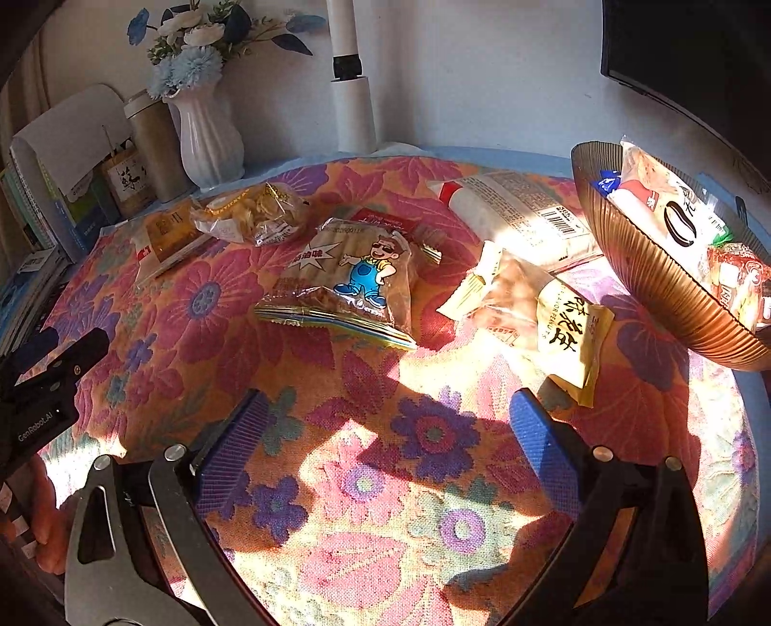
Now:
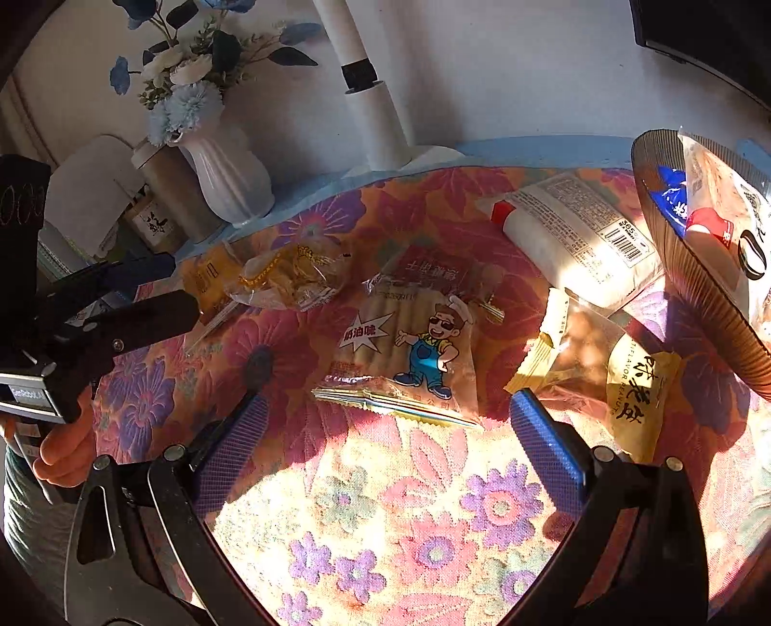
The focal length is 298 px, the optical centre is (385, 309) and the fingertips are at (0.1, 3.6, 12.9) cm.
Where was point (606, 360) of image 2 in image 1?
[537, 295]
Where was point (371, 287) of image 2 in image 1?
[323, 226]
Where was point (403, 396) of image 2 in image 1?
[340, 308]
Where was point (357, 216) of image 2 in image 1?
[319, 184]
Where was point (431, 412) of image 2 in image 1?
[365, 327]
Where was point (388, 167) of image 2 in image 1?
[354, 150]
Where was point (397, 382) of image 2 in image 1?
[337, 293]
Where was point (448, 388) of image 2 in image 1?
[384, 298]
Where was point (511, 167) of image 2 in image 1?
[464, 163]
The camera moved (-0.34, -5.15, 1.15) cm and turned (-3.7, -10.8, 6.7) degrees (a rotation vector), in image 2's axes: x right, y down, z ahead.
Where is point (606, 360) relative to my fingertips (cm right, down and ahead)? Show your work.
Same point in image 1: (537, 295)
Lens distortion: too large to triangulate
Depth by eye ≈ 11.1 cm
Right of the camera ≈ 10.5 cm
Down from the camera ≈ 2.4 cm
Offset = (right, down, depth) − fingertips = (10.5, 2.4, 11.1) − (0.1, 3.6, 12.9) = (10.4, -1.2, -1.8) cm
Would the fingertips close on that exact spot? no
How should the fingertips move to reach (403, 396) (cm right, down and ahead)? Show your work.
Same point in image 1: (340, 308)
Lens distortion: small
Without the rotation = (340, 308) rotated by (3.7, 10.8, -6.7) degrees = (395, 291)
Shift in y = 291 − 396 = -105 px
Pixels from centre = 291 − 309 = -18 px
Depth = (focal length × move down − pixels from centre × move ahead) / shift = (298 × (-5.15) − (-18) × 1.15) / (-105) = (-1534.7 − (-20.7)) / (-105) = -1514 / (-105) = 14.4 cm
Right of the camera = (x − centre x) × depth / focal length = (403 − 385) × 14.4 / 298 = 0.9 cm
Down from the camera = (y − centre y) × depth / focal length = (396 − 309) × 14.4 / 298 = 4.2 cm
Offset = (right, down, depth) − fingertips = (0.9, 4.2, 14.4) − (0.1, 3.6, 12.9) = (0.8, 0.6, 1.5) cm
Would the fingertips close on that exact spot? maybe
